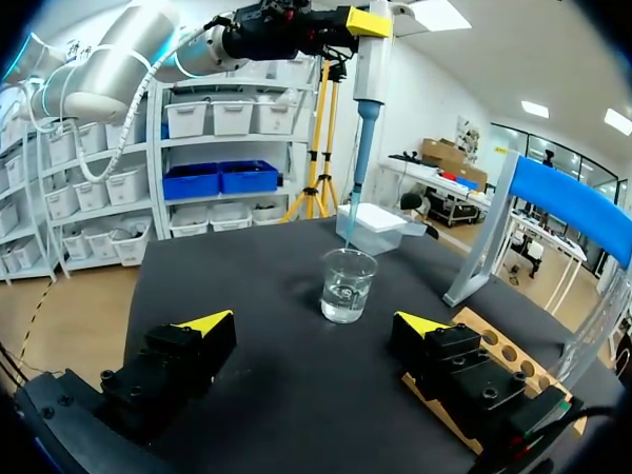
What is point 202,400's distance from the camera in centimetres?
15.3

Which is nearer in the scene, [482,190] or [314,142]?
[314,142]

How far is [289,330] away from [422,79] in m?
3.654

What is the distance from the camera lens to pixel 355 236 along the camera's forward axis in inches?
18.40

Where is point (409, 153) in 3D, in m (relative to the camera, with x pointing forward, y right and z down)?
(2.884, 1.361, -1.221)

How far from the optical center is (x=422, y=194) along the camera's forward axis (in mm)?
3084

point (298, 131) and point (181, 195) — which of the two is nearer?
point (181, 195)

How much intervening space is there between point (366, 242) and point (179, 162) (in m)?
1.935

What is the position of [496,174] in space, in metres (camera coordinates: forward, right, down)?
(4.121, 4.621, -1.598)

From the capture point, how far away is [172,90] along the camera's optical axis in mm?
1075

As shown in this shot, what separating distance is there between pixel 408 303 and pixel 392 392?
16.0cm

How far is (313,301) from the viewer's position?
31.3 cm

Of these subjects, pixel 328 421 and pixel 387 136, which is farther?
pixel 387 136

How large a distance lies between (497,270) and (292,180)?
2.408 metres

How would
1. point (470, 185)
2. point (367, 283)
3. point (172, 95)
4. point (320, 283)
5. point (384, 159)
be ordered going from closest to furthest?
point (367, 283) → point (320, 283) → point (172, 95) → point (470, 185) → point (384, 159)

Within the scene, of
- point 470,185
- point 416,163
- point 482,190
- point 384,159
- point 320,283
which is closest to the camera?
point 320,283

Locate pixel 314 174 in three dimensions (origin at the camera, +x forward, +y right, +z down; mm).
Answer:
(1656, -12, -479)

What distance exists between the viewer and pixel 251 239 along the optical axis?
0.460 metres

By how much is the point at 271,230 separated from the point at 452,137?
13.642ft

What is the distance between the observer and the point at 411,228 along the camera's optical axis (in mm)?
488

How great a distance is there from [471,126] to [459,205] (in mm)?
2234

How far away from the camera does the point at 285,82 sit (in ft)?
4.315

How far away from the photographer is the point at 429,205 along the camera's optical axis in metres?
2.872
